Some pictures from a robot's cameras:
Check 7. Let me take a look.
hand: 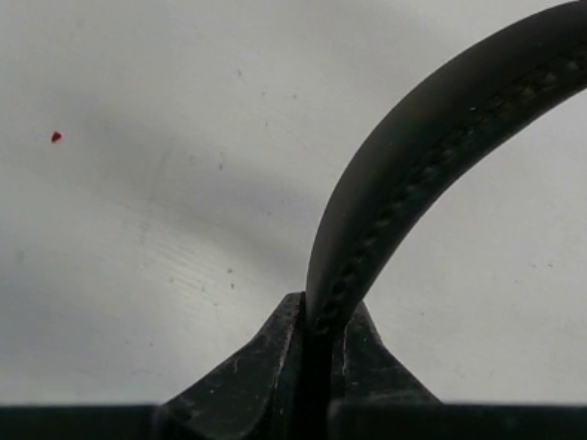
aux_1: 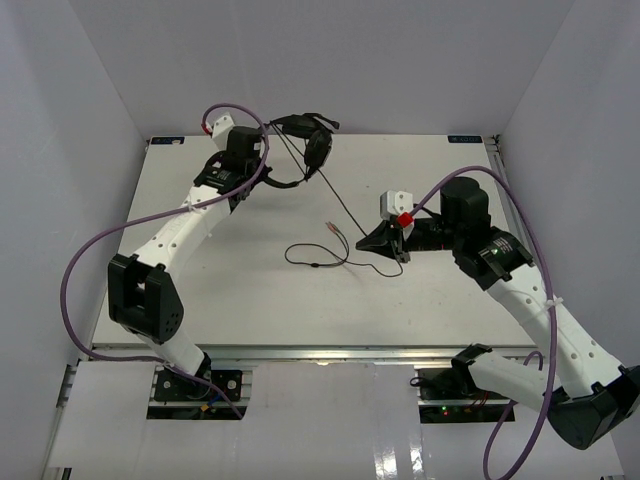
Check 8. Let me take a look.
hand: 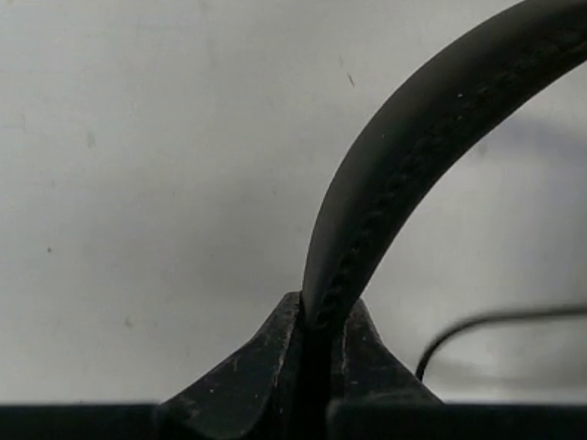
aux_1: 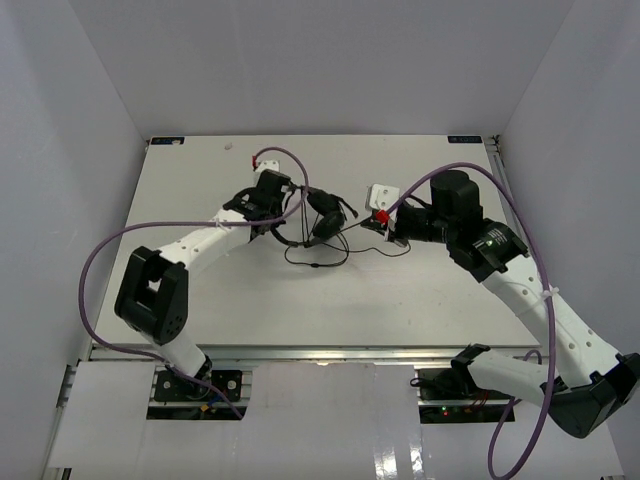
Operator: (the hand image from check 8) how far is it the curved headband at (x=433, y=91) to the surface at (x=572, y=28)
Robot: About 0.9 in apart.
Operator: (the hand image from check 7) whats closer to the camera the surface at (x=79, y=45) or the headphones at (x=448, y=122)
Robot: The headphones at (x=448, y=122) is nearer the lens.
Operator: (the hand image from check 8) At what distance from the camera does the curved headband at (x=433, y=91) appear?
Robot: I'd estimate 3.7 in.
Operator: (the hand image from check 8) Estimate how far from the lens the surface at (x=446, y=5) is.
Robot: Somewhere near 9.3 in.
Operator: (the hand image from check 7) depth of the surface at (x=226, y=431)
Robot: Estimated at 2.6 in.
